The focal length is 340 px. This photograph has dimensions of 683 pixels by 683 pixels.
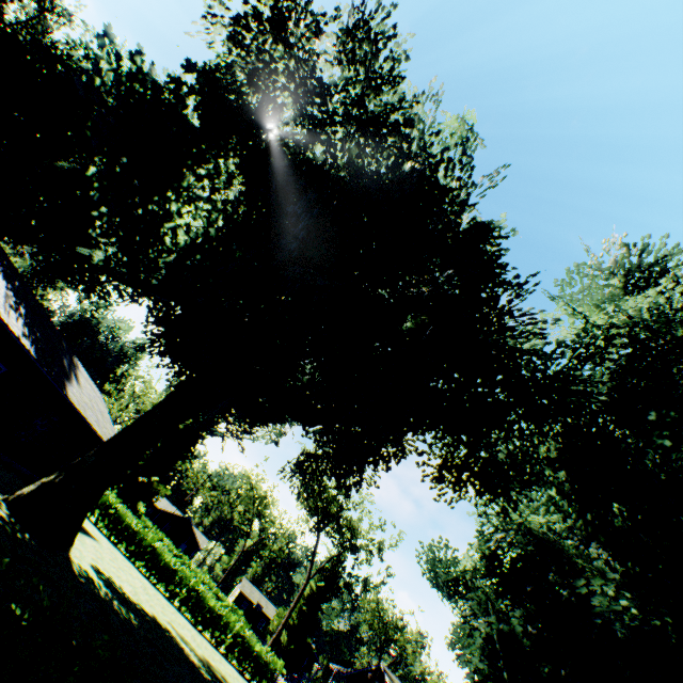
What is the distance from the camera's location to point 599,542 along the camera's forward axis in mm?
22562

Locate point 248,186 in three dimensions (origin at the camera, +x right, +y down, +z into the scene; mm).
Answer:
(-3788, -6298, 13852)

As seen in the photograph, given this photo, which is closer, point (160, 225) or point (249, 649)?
point (160, 225)

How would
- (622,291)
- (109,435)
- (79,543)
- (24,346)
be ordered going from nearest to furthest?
(24,346) < (79,543) < (622,291) < (109,435)

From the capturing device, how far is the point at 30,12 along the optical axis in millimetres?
23406

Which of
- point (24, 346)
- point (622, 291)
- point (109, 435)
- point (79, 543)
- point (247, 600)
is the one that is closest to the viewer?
point (24, 346)

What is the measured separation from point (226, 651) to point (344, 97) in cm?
3519

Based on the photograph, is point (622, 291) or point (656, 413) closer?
point (656, 413)

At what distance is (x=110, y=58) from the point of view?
10047mm

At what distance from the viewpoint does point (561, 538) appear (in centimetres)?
2470

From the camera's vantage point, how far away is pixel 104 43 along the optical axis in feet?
31.8

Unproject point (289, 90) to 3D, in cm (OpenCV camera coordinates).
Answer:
(-204, -993, 1349)

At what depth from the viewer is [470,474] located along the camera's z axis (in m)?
16.9

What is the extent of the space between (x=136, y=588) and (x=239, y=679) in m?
9.23

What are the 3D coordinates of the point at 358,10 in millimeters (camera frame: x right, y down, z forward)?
(813, -16283, 16781)

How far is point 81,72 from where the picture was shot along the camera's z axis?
86.7 ft

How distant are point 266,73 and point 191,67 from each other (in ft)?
9.69

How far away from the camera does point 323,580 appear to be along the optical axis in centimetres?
4909

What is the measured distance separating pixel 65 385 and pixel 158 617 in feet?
39.8

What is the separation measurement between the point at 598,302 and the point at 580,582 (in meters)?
15.7

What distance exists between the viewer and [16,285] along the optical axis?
52.0 feet

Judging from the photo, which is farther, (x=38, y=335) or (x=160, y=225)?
(x=38, y=335)

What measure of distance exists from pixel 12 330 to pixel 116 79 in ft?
31.1
